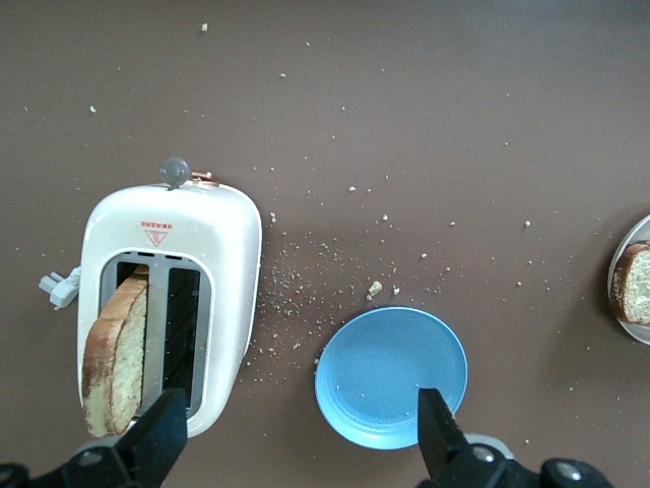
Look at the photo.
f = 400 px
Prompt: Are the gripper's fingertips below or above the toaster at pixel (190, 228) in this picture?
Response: below

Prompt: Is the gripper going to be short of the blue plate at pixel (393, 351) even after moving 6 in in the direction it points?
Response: yes

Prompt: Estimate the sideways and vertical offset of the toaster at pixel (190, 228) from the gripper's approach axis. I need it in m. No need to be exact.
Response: 0.10 m left, then 0.06 m up

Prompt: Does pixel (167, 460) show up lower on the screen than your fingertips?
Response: yes

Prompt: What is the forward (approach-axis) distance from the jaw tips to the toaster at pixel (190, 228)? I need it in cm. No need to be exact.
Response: 15 cm

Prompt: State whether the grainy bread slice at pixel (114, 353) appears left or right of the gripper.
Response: left

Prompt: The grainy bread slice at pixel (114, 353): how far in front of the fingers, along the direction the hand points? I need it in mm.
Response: 95 mm

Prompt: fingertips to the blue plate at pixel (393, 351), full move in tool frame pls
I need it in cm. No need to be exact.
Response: 9 cm right, then 10 cm down, then 34 cm forward

